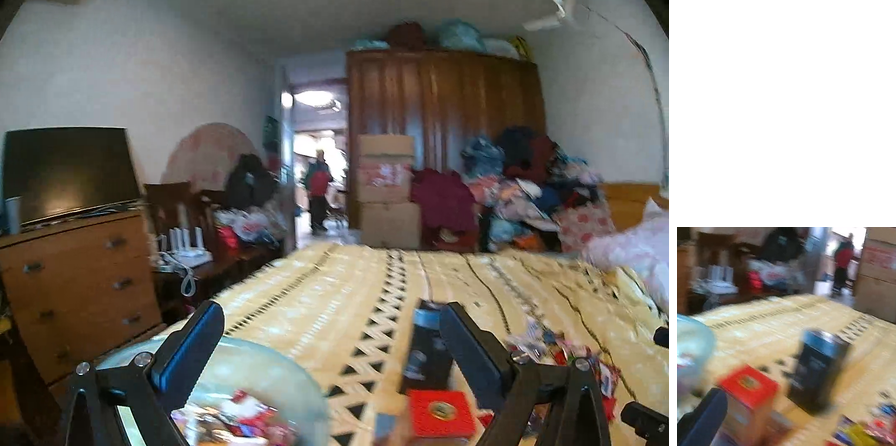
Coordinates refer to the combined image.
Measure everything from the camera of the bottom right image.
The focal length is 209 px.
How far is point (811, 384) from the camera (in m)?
0.48
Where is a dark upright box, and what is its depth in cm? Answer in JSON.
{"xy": [818, 367], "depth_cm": 46.6}
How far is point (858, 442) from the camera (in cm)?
40.3
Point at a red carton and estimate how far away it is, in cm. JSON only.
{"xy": [748, 391], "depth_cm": 29.2}
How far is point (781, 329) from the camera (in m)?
0.89
